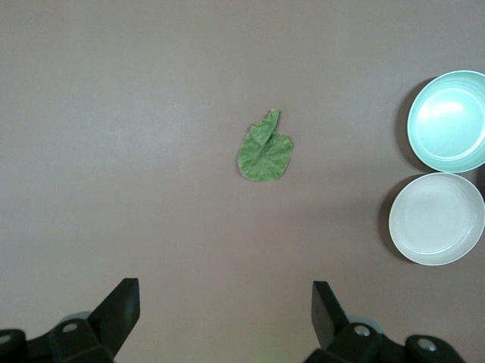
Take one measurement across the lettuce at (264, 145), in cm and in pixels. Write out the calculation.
Real span ≈ 10.0 cm
Opposite edges: (246, 136), (289, 158)
Apparent span = √((289 − 246)² + (158 − 136)²) = 48 px
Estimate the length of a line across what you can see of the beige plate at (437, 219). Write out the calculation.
Real span ≈ 19.7 cm
Opposite edges: (436, 173), (436, 265)
Apparent span = 265 − 173 = 92 px
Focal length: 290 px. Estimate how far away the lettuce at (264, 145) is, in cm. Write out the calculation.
Distance = focal length × real span ÷ apparent span = 290 × 10.0 ÷ 48 = 60.4 cm
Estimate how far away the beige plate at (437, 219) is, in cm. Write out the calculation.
Distance = focal length × real span ÷ apparent span = 290 × 19.7 ÷ 92 = 62.1 cm
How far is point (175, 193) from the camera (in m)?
0.624
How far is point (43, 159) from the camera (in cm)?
61.6
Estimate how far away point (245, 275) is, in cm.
64.6
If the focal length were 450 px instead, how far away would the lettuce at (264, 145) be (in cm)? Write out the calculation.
Distance = focal length × real span ÷ apparent span = 450 × 10.0 ÷ 48 = 93.8 cm
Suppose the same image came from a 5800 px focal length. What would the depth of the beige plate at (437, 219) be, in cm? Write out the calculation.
Distance = focal length × real span ÷ apparent span = 5800 × 19.7 ÷ 92 = 1242.0 cm
